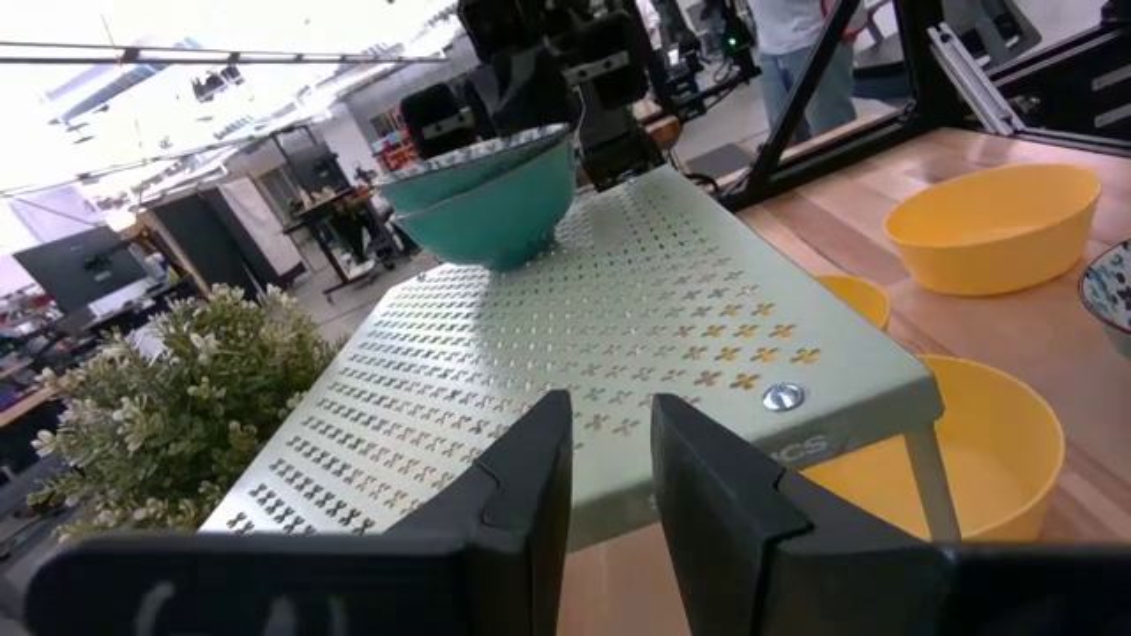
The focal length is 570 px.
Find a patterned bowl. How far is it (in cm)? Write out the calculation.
Pixel: (442, 177)
Edges: (386, 197), (567, 135)
Size in pixels = √((567 − 386)² + (197 − 135)²) = 191 px
Real size ≈ 10.4 cm
Distance = focal length × real size ÷ size in pixels = 570 × 10.4 ÷ 191 = 31.0 cm
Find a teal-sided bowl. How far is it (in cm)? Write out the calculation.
Pixel: (485, 228)
Edges: (433, 252), (573, 187)
Size in pixels = √((573 − 433)² + (252 − 187)²) = 154 px
Real size ≈ 8.6 cm
Distance = focal length × real size ÷ size in pixels = 570 × 8.6 ÷ 154 = 31.8 cm
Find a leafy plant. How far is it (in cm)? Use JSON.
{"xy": [174, 414], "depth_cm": 31.1}
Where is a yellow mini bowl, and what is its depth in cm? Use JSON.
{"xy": [1015, 244], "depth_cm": 33.5}
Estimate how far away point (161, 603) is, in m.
0.036
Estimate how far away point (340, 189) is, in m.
4.005
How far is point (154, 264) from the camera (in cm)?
337.1
